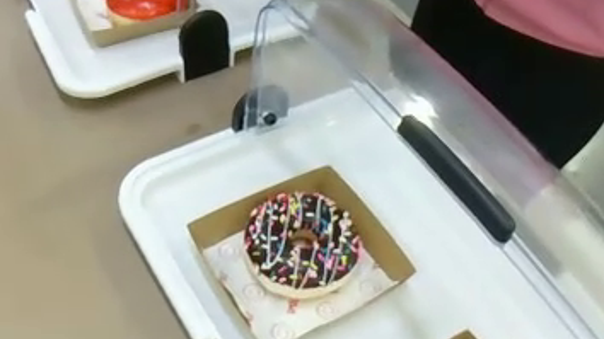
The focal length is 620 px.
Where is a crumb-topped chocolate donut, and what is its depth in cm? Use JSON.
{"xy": [304, 246], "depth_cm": 49.2}
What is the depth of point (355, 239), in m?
0.496
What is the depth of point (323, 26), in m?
0.416
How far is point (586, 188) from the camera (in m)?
1.872
